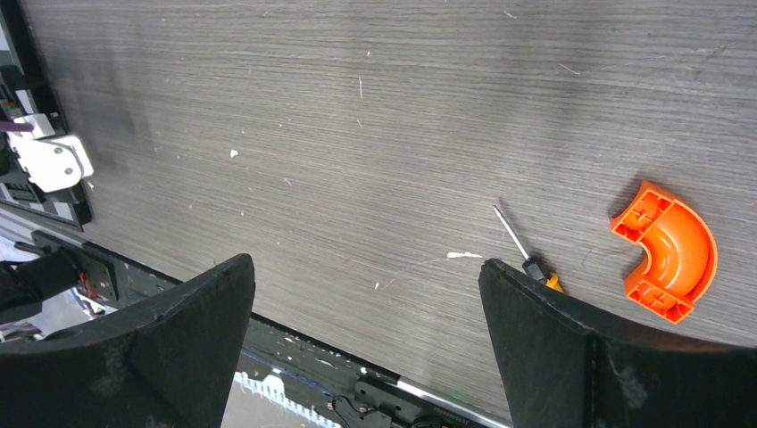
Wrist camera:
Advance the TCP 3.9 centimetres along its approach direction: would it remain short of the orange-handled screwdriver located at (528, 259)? Yep
